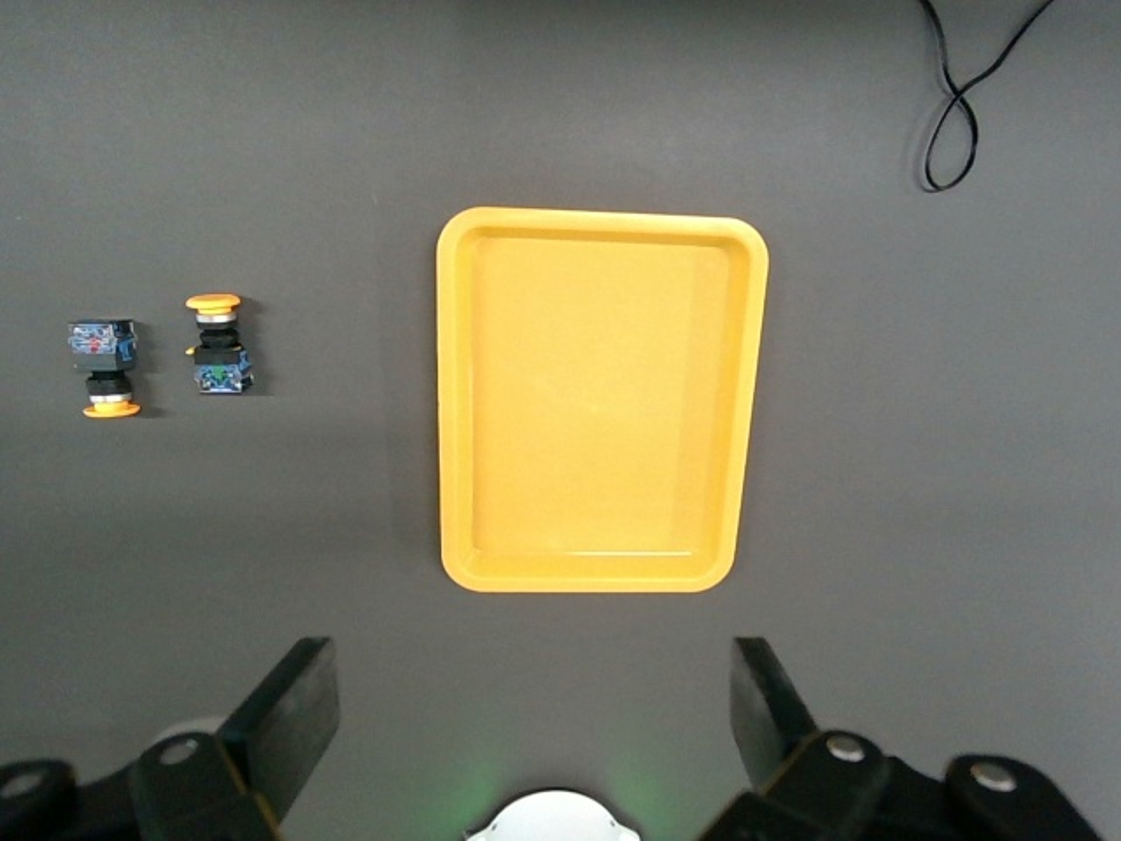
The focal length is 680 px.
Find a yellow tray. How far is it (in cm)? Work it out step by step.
Location: (598, 349)
Edge pixels: (589, 591), (604, 214)
Size in pixels = √((604 - 589)² + (591 - 214)²) = 377 px
Physical size ≈ 33.1 cm
Depth = focal length × physical size / size in pixels = 680 × 33.1 / 377 = 59.7 cm
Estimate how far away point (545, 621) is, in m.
0.659
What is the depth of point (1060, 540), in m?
0.665
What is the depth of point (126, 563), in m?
0.619
